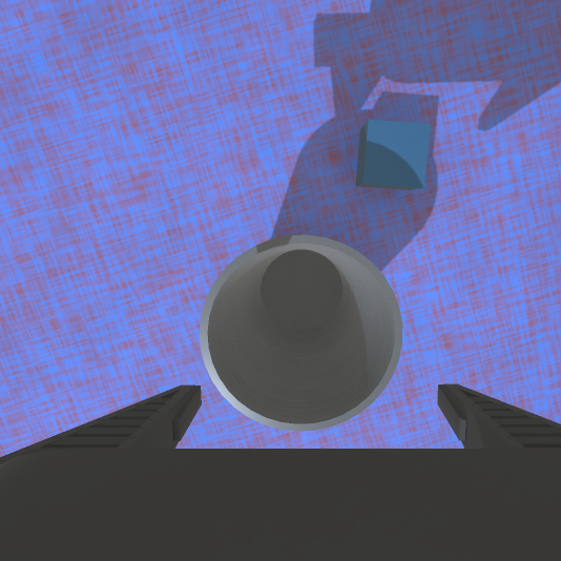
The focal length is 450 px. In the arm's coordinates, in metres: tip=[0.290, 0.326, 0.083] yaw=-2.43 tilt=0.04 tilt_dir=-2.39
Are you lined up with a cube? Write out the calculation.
Cube: pixel (393, 154)
Where the gripper would land: (309, 292)
Gap right in the picture ~ 0.042 m
Gap up in the picture ~ 0.073 m
Picture right, in the arm's axes = (cos(yaw), sin(yaw)) = (cos(-2.43), sin(-2.43)) = (-0.757, -0.653)
Picture up, in the arm's axes = (-sin(yaw), cos(yaw)) = (0.653, -0.757)
Move = gap right * picture right + gap up * picture up = 0.042 * (-0.757, -0.653) + 0.073 * (0.653, -0.757) = (0.016, -0.083) m
New position = tip + move = (0.290, 0.326) + (0.016, -0.083) = (0.306, 0.243) m
Length of the move = sqrt(0.016**2 + (-0.083)**2) = 0.085 m
Lined up (within 0.02 m)? 0.085 >= 0.02, so no
